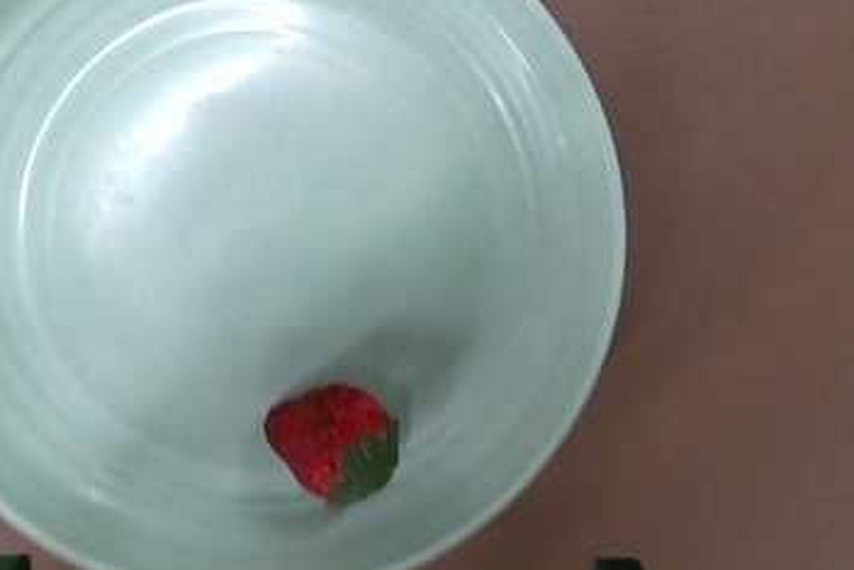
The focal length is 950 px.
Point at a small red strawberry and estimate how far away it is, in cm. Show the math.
Pixel: (332, 434)
Edges: (303, 396), (376, 488)
Size in the image = √((376 − 303)² + (488 − 396)²) = 117 px
Actual size ≈ 3.2 cm
Depth = focal length × actual size ÷ size in the image = 950 × 3.2 ÷ 117 = 26.0 cm
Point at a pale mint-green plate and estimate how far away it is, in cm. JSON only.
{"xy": [246, 142], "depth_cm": 26.6}
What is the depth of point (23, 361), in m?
0.26
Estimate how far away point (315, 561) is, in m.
0.27
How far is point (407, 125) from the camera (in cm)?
26.9
